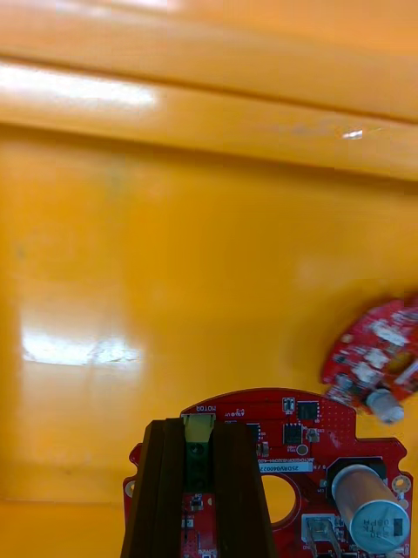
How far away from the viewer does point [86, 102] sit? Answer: Close to 3.6 in.
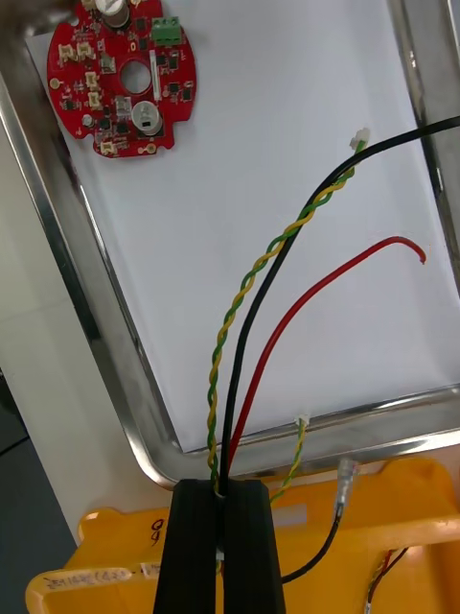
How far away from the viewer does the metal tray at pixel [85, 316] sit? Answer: Close to 9.5 in.
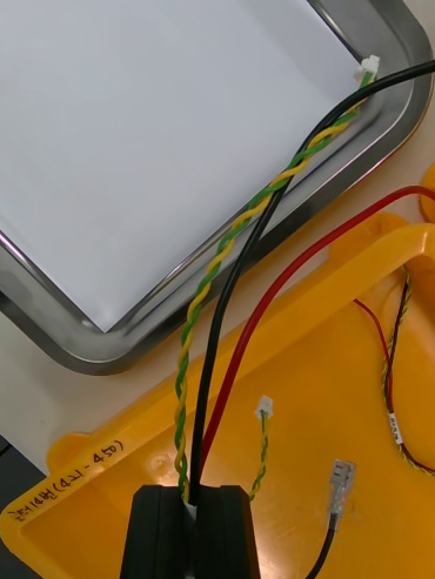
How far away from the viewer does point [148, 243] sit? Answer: Close to 10.8 in.
